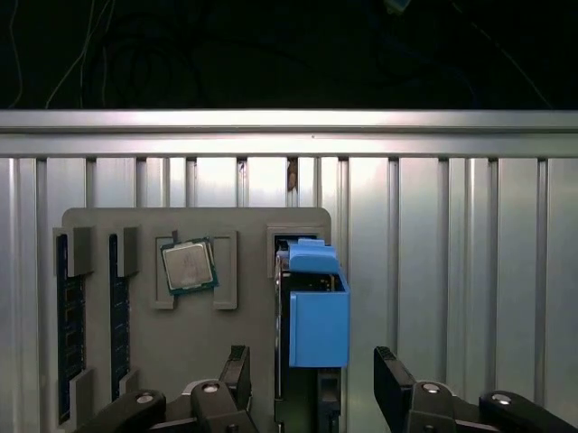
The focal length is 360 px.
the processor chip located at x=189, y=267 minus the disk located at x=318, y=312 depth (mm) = 139
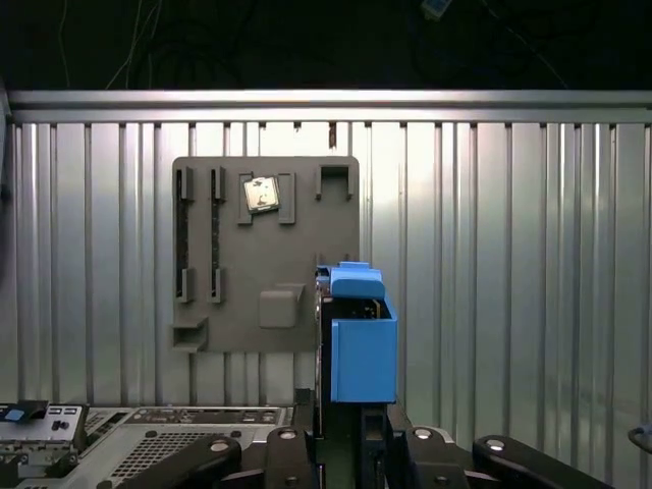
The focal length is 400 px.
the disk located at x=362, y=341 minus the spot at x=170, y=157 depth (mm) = -336
